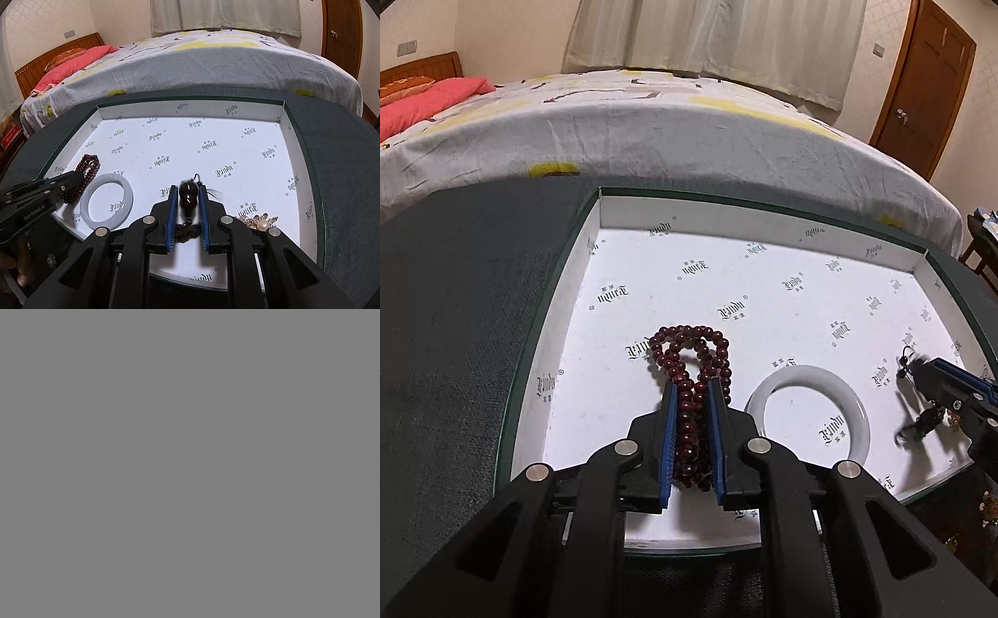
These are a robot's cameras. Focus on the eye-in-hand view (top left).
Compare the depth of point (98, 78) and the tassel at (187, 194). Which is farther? Point (98, 78) is further.
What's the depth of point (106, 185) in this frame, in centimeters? I'd estimate 16.5 cm.
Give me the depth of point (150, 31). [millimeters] It's about 1372 mm away.
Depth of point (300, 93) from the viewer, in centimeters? About 31.7 cm from the camera.
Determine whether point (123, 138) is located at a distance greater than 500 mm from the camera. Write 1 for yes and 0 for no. 0
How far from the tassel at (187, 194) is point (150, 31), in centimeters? Estimated: 200.4 cm.
